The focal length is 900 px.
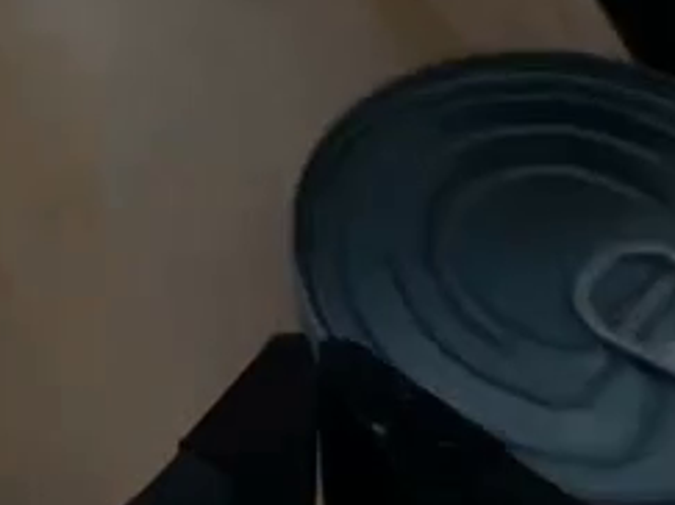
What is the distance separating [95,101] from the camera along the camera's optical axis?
7.99 inches

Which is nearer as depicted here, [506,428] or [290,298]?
[506,428]

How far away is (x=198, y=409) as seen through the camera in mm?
156

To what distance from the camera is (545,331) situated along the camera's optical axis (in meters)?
0.135

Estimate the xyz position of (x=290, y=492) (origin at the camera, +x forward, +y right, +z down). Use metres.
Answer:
(0.068, -0.004, 0.018)

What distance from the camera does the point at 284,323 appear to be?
6.60 inches

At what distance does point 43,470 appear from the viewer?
14.8cm

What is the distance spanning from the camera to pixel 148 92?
205 millimetres

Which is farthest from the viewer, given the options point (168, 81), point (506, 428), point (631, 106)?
point (168, 81)

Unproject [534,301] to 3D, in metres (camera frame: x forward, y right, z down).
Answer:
(0.138, 0.029, 0.007)

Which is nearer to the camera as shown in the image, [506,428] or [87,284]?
[506,428]

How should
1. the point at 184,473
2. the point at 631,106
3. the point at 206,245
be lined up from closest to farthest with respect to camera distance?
the point at 184,473 → the point at 631,106 → the point at 206,245

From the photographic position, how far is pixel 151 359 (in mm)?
162

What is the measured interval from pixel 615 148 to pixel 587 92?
12 millimetres

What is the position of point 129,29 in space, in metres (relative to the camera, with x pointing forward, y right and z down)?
(0.219, -0.052, -0.056)

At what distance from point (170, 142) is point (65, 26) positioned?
5.1 cm

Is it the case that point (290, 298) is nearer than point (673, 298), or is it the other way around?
point (673, 298)

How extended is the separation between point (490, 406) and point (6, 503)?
0.079 meters

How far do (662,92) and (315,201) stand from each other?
0.207 feet

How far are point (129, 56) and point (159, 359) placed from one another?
0.280ft

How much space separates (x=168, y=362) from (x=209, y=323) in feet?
0.036

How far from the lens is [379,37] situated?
0.720 feet

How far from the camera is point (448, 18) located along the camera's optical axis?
0.737ft
